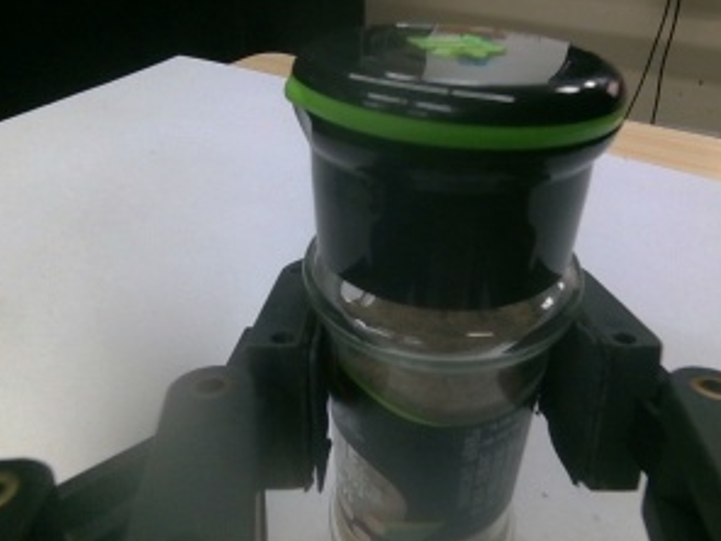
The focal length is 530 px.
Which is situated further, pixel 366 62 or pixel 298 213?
pixel 298 213

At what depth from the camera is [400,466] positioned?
0.07 m

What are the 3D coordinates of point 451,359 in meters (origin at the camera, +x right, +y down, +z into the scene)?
(0.011, 0.010, 0.062)

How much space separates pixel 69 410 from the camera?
0.593 feet

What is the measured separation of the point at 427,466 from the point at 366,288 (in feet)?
0.10

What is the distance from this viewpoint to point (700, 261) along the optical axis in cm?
21.4

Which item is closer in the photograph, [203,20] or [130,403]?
[130,403]

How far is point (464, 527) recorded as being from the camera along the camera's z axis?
0.08m

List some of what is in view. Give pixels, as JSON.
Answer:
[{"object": "glass spice jar", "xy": [439, 339]}]

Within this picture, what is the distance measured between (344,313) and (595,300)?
0.133ft

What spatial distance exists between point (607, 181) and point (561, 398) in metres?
0.22

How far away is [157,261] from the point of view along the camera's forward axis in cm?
24.3

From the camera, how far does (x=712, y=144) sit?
13.33 inches

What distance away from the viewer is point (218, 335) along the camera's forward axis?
0.20 m

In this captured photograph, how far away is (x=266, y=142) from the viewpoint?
33.3cm

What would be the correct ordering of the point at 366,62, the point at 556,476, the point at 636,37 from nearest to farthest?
the point at 366,62
the point at 556,476
the point at 636,37

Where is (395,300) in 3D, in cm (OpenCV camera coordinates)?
(0.4, 0.4, 6.1)

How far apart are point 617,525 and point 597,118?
0.13 meters
